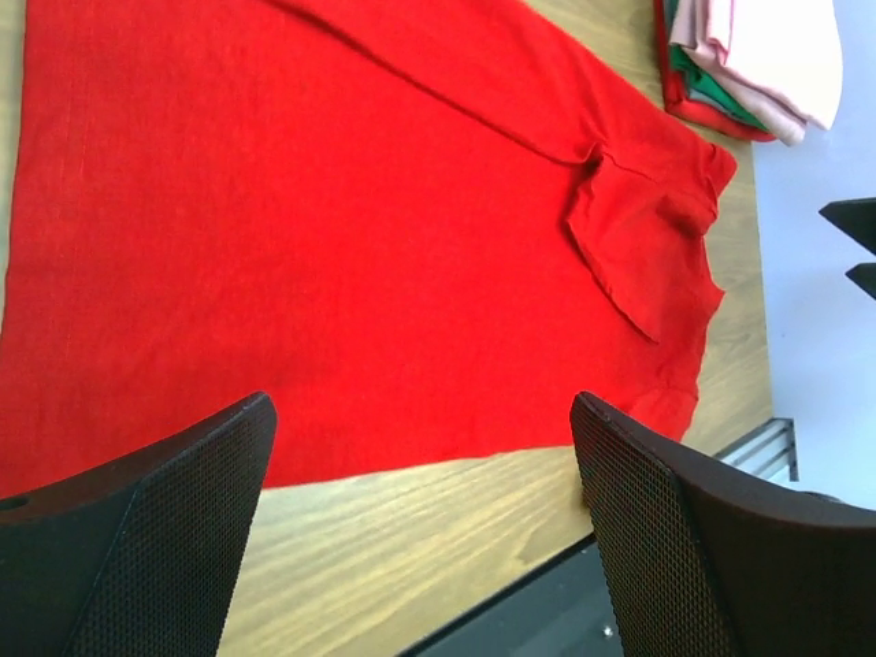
1. Is the red cloth at pixel <338, 205> rightward of where the gripper currently is?
A. No
B. Yes
A
2. How far past the fingertips, in the pointing direction, is the red cloth at pixel <338, 205>?
A. 16.3 cm
B. 29.7 cm
C. 9.0 cm
D. 5.0 cm
A
